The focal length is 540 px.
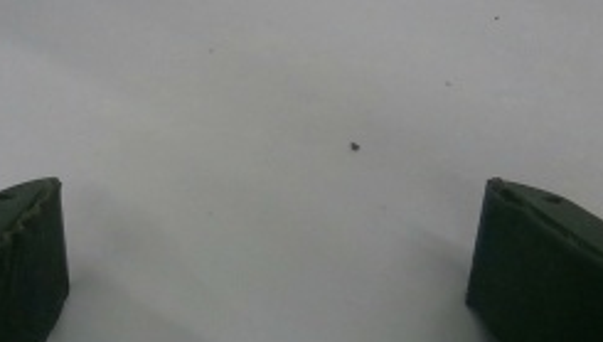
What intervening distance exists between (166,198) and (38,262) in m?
0.039

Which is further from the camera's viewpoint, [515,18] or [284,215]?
[515,18]

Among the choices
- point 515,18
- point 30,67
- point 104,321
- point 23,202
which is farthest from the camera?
point 515,18

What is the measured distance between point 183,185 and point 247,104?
0.026m

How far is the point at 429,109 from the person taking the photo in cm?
13.3

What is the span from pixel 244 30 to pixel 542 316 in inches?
3.70

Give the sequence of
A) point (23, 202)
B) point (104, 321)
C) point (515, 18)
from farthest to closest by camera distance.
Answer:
point (515, 18) > point (104, 321) > point (23, 202)

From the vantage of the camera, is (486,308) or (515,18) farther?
(515,18)

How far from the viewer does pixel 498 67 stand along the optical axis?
5.59 inches

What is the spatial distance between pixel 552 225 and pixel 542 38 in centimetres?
8.6

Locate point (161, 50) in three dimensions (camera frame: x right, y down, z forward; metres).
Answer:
(-0.035, -0.030, 0.131)

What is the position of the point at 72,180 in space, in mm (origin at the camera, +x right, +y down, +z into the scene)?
(-50, 2, 111)

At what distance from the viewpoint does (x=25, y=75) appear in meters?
0.122

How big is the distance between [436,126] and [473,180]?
1.5cm

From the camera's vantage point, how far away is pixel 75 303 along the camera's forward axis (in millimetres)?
98

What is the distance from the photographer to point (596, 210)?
12.5cm

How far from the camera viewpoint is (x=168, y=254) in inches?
4.17

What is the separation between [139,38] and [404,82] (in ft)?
0.221

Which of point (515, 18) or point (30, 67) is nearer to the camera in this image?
point (30, 67)

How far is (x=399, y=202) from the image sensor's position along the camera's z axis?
0.119m

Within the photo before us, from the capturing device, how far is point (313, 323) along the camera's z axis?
104 millimetres

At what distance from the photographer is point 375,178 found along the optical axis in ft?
0.398

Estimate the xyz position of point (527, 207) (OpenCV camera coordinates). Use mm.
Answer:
(32, 5, 83)
